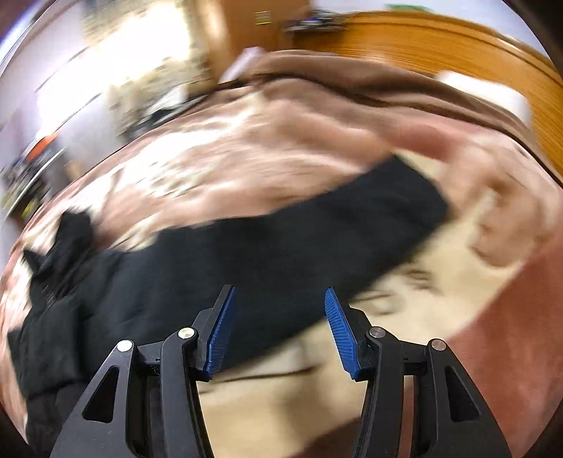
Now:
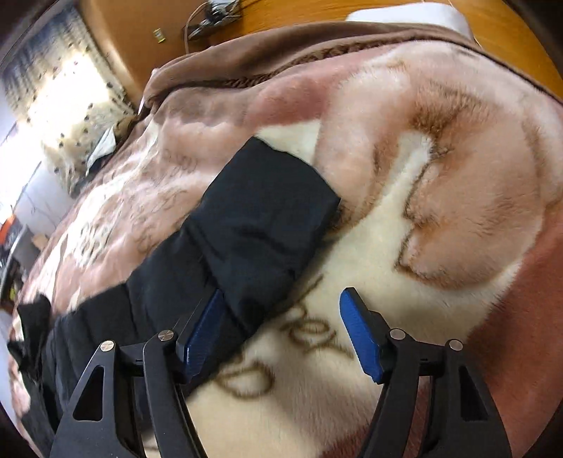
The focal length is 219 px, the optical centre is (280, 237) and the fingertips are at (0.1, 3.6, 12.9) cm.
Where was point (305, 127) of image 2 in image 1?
[430, 160]
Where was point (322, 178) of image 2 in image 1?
[438, 194]
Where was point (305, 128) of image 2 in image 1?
[429, 161]
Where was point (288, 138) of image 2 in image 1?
[418, 162]
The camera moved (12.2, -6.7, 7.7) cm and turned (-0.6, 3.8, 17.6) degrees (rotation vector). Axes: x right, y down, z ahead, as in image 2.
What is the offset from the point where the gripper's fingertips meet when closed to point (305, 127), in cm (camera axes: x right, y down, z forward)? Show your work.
Same point in image 1: (430, 160)
Lens distortion: too large to triangulate
Estimated depth ≈ 15.2 cm
Right of the camera ≈ 1.9 cm
Down from the camera ≈ -8.5 cm
From the fingertips = (right, down, depth) − fingertips = (1.9, -8.5, 15.2) − (0.1, 3.6, 12.9) = (1.8, -12.1, 2.3) cm
Between the fingers? no
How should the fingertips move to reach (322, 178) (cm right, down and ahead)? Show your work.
Same point in image 1: (438, 194)
Lens distortion: too large to triangulate
Estimated depth ≈ 13.6 cm
Right of the camera ≈ 2.7 cm
Down from the camera ≈ -3.8 cm
From the fingertips = (right, down, depth) − fingertips = (2.7, -3.8, 13.6) − (0.1, 3.6, 12.9) = (2.6, -7.4, 0.7) cm
Between the fingers? no
